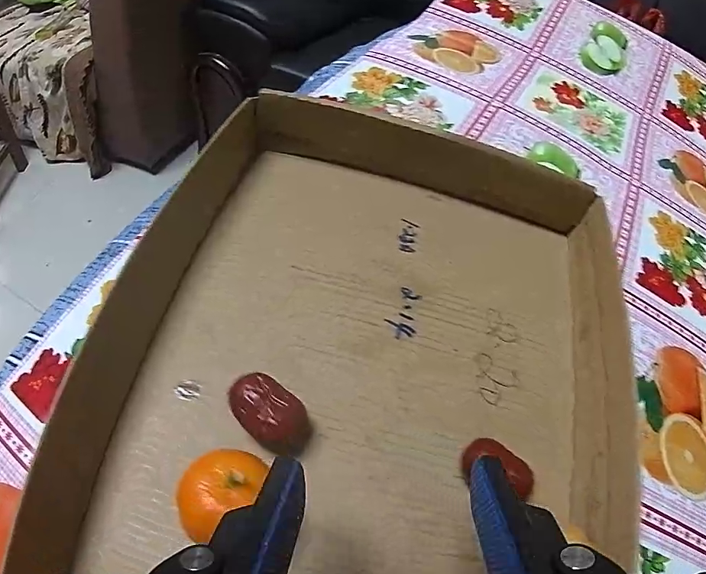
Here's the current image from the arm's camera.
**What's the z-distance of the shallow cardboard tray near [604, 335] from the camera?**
197 mm

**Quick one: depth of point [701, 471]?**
181 mm

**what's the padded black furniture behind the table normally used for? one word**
Sitting

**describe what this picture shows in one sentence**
A two-fingered gripper is over a shallow cardboard box holding some fruit, on a table with a fruit-and-flower patterned cloth.

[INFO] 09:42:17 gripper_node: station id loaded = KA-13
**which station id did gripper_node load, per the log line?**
The station id loaded was KA-13.

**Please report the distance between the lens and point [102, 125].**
1284 mm

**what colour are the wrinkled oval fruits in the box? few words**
Dark reddish brown

